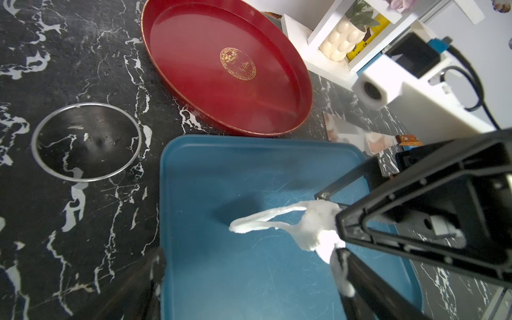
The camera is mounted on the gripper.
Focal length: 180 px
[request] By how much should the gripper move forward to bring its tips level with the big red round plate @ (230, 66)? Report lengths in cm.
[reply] around 28.4 cm
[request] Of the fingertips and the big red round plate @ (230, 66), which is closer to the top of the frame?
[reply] the big red round plate @ (230, 66)
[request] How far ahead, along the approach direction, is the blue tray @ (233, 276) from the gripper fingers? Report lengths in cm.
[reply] around 5.1 cm
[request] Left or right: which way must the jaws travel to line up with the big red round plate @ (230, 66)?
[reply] left
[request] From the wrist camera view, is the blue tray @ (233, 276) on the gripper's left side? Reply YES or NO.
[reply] YES
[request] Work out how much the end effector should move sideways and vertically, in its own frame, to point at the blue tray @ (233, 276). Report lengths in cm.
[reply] 1.8 cm to the left; 10.1 cm down
